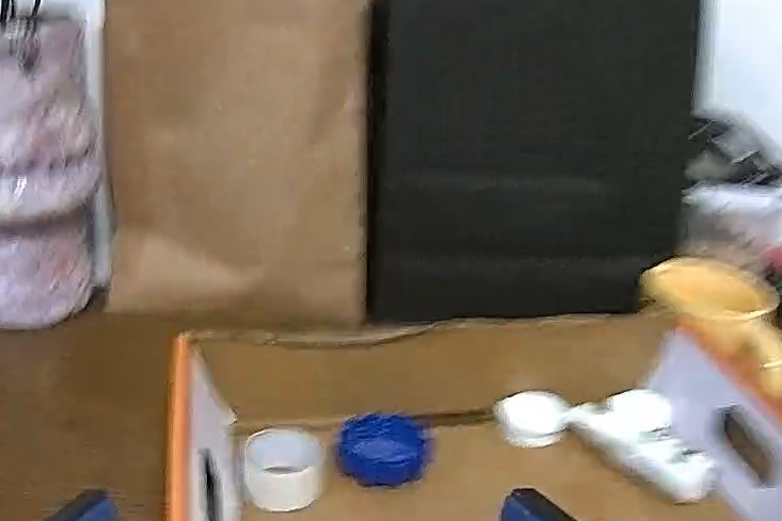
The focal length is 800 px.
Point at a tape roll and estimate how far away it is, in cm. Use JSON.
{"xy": [281, 471], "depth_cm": 43.2}
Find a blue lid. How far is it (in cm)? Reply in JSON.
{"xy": [385, 450], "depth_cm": 44.3}
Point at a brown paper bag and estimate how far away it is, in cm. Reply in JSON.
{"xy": [236, 151], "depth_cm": 61.0}
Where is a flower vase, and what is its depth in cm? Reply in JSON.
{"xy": [17, 178], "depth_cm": 55.6}
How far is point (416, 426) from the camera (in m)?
0.463
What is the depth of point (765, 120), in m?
0.680
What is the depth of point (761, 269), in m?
0.638
